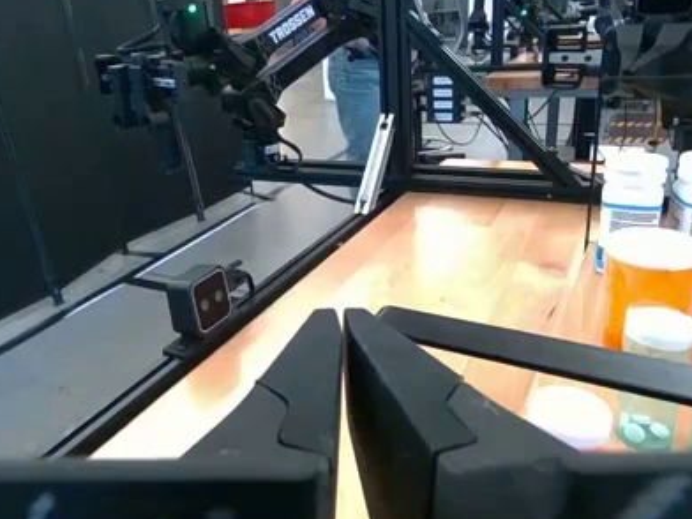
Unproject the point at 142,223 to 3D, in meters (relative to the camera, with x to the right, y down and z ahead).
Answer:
(-1.085, -0.192, 2.967)

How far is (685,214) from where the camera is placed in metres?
0.41

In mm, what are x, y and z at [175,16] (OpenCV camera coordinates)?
(-275, -393, 893)

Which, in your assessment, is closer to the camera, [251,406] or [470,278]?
[251,406]

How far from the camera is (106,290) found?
2.62 meters

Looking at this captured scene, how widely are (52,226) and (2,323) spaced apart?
1.529 feet

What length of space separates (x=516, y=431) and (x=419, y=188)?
2.527 ft

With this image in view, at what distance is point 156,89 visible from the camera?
96.2 cm

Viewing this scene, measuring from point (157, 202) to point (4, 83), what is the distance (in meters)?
1.04

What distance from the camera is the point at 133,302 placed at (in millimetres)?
2501

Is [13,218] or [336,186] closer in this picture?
[336,186]

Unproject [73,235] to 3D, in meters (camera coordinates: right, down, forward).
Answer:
(-1.270, -0.110, 2.565)

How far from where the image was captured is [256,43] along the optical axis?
37.10 inches

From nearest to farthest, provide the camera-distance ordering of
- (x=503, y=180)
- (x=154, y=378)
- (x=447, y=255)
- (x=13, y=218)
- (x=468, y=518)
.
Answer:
(x=468, y=518) < (x=154, y=378) < (x=447, y=255) < (x=503, y=180) < (x=13, y=218)

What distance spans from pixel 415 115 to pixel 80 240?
2.25 metres

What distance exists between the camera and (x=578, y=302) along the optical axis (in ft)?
1.58

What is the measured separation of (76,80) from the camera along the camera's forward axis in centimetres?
246.5

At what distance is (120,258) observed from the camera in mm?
2895

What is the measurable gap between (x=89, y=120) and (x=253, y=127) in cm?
196.7

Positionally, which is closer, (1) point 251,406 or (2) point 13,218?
(1) point 251,406

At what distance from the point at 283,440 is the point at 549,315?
439 millimetres

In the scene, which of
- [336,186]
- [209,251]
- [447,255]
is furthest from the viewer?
[209,251]

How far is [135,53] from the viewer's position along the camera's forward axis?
946 millimetres
